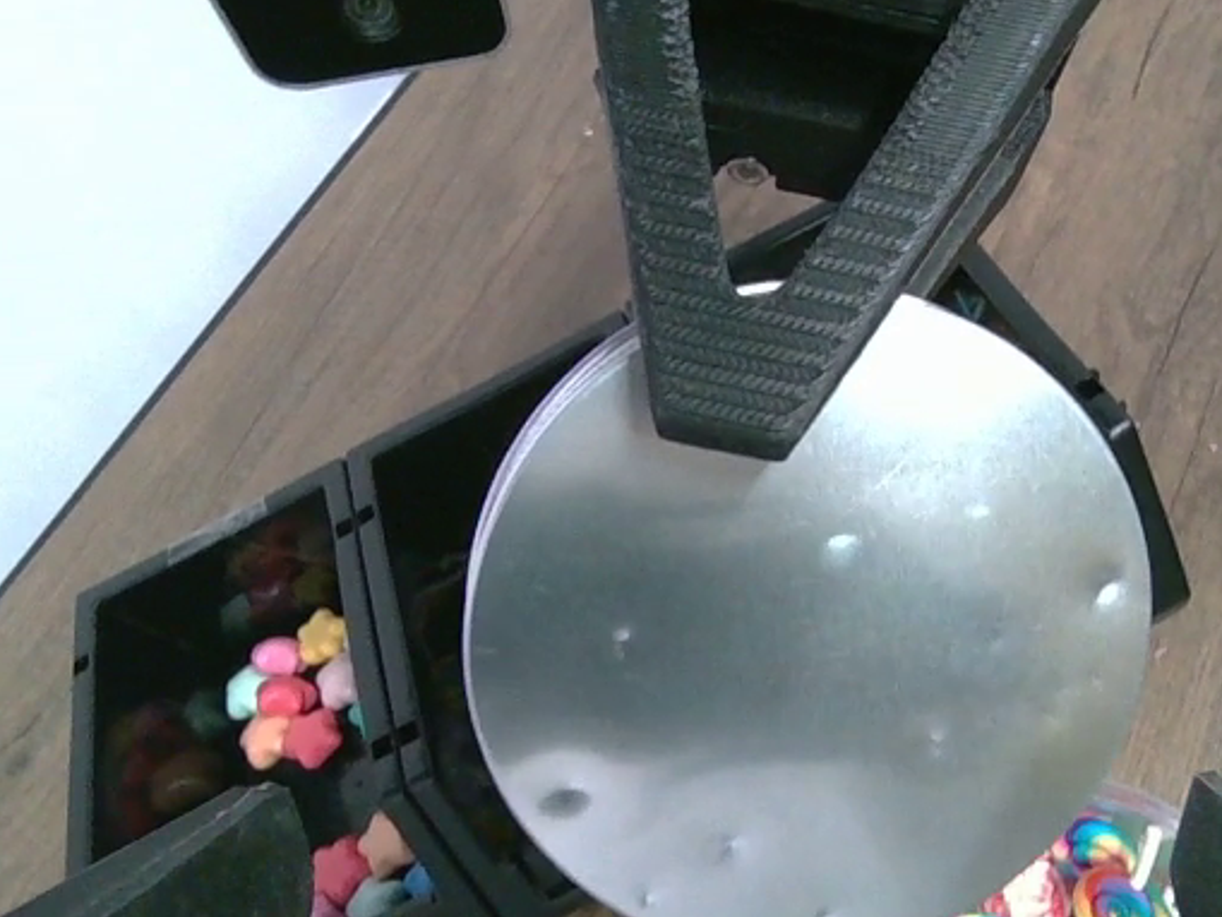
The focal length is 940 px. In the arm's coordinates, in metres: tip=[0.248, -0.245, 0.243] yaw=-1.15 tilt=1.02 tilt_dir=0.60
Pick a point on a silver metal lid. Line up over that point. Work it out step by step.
Silver metal lid: at (793, 699)
Spot straight below the gripper: (796, 879)
Offset right in the image ≈ 0.004 m
Offset up in the image ≈ 0.017 m
Image right, in the arm's axes = (cos(yaw), sin(yaw)) = (cos(-1.15), sin(-1.15)) = (0.408, -0.913)
Image up, in the arm's axes = (-sin(yaw), cos(yaw)) = (0.913, 0.408)
Move = offset right · image right + offset up · image up = 0.004 · (0.408, -0.913) + 0.017 · (0.913, 0.408) = (0.017, 0.003) m
Target = tip + move = (0.248, -0.245) + (0.017, 0.003) = (0.265, -0.242) m
Distance to move = √(0.017² + 0.003²) = 0.017 m
Lined up before moving (within 0.02 m)? 0.017 < 0.02, so yes
